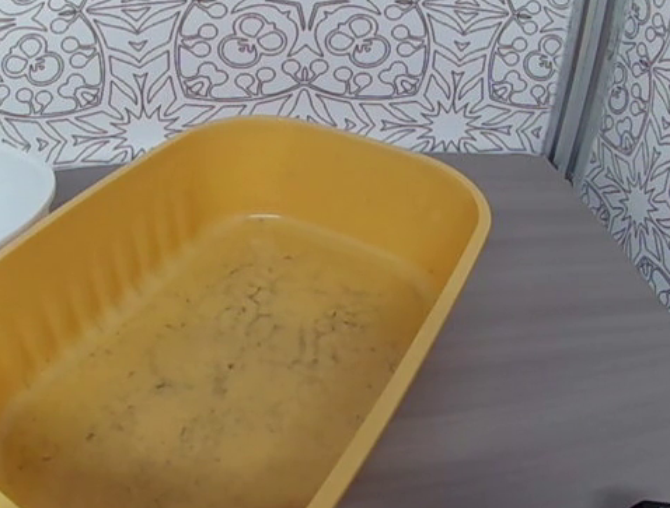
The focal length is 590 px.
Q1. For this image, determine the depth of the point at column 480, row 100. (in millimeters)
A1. 477

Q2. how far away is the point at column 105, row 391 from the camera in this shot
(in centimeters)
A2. 23.5

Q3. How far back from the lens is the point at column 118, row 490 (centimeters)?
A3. 19.8

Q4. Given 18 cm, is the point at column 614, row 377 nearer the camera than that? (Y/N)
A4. N

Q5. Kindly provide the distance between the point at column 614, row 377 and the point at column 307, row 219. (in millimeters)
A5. 189

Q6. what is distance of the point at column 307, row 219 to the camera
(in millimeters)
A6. 337

